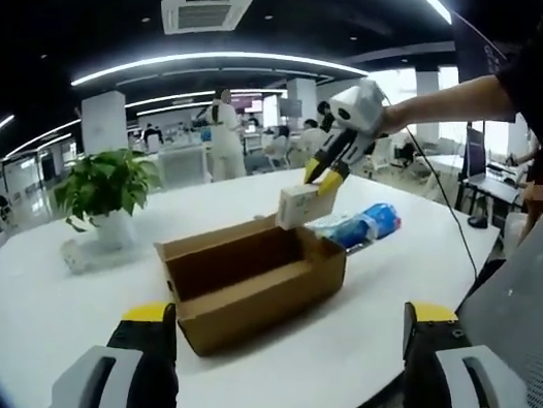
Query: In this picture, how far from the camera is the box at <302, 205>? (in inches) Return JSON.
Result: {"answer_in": 13.3}
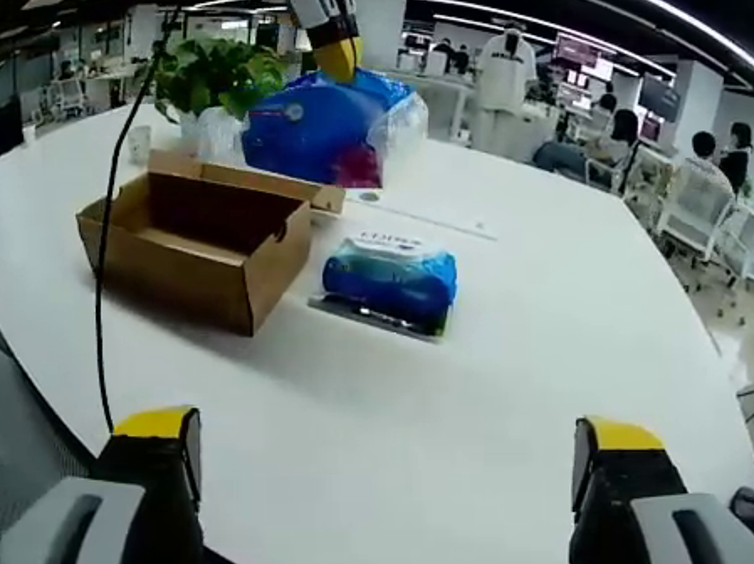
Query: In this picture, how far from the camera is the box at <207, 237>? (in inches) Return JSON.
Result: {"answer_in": 18.7}
